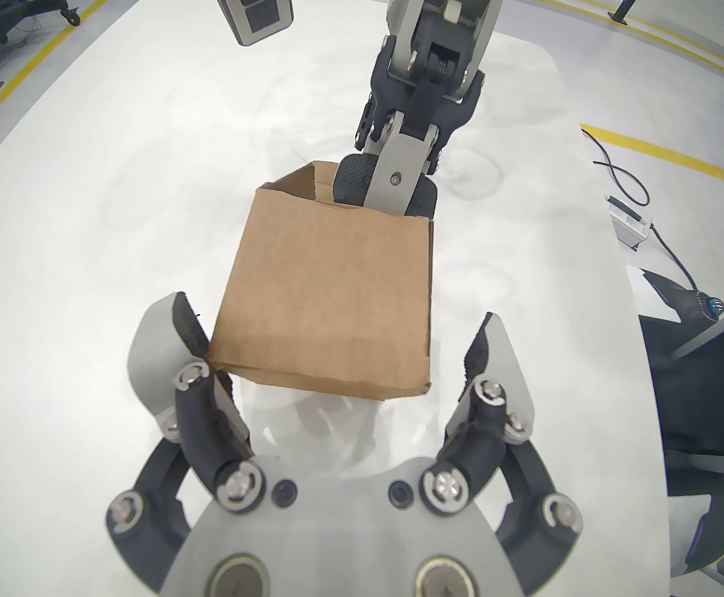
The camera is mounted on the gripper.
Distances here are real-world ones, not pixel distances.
The spot at (186,359) lies at a distance from the spot at (76,333) of about 0.15 m.
The range from the camera to the spot at (176,65) is 0.27 m.
The distance between the camera and the spot at (173,531) comes out to 0.06 m.
Looking through the camera, the spot at (460,367) is about 0.18 m away.
Relative to the camera, the spot at (186,359) sits at a depth of 0.08 m.
The spot at (76,333) sits 0.17 m from the camera.
Taking depth into account, the spot at (357,297) and the spot at (460,367) are 0.12 m apart.
The estimated depth of the spot at (357,297) from the camera is 0.11 m.
